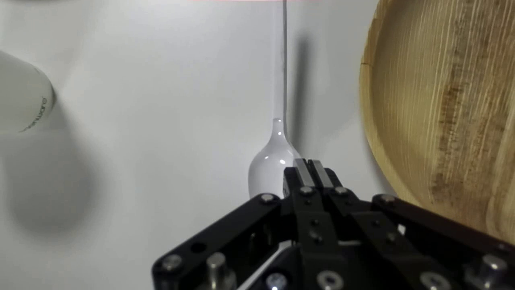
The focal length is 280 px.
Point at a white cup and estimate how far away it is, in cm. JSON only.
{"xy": [23, 96], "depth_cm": 18.0}
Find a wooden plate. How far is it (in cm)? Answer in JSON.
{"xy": [422, 121], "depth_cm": 18.8}
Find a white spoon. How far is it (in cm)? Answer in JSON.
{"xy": [267, 173], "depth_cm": 18.3}
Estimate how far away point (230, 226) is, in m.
0.10
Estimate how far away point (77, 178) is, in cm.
20.7
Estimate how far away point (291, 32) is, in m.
0.20
